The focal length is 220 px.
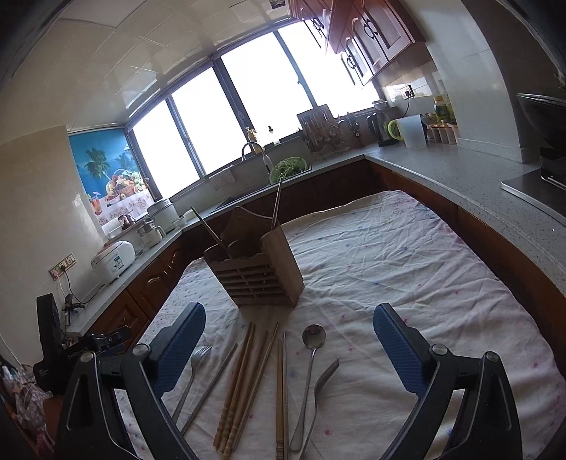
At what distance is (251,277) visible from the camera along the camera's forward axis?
375 millimetres

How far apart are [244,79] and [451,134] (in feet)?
6.16

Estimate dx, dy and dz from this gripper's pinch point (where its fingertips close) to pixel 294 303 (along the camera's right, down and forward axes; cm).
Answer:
(1.0, 7.0, 24.6)

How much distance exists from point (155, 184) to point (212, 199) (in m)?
0.91

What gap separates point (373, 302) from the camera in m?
0.30

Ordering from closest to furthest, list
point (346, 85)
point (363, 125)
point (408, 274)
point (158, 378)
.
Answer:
point (158, 378) → point (408, 274) → point (363, 125) → point (346, 85)

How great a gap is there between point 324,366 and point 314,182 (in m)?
1.20

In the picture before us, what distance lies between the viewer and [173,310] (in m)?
0.54

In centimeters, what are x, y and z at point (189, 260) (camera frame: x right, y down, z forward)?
(-76.3, 13.6, 156.2)

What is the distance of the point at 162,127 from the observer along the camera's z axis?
6.241ft

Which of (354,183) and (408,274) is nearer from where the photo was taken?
(408,274)

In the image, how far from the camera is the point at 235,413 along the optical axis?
0.706ft

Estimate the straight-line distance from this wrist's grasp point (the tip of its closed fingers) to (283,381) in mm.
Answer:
183

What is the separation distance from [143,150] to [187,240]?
150.7 cm

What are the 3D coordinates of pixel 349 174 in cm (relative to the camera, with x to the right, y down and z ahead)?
(37.8, -41.8, 125.7)

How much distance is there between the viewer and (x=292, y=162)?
1.56m

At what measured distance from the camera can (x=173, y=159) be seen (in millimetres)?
2068

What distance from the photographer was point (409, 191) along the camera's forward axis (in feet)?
2.21

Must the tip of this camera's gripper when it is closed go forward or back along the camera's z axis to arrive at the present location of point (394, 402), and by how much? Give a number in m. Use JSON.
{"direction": "forward", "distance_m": 0.030}

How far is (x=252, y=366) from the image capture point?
0.937ft

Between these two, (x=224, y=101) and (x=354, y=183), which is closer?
(x=354, y=183)

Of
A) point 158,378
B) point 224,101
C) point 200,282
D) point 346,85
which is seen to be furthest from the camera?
point 224,101

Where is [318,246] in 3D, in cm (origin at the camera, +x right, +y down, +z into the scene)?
(7.4, 0.9, 53.0)

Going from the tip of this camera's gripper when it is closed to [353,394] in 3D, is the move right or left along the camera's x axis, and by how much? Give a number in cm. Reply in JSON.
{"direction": "right", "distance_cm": 7.2}

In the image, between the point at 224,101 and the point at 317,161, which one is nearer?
the point at 317,161

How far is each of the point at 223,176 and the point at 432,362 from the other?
81.38 inches

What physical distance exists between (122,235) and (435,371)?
2.10 metres
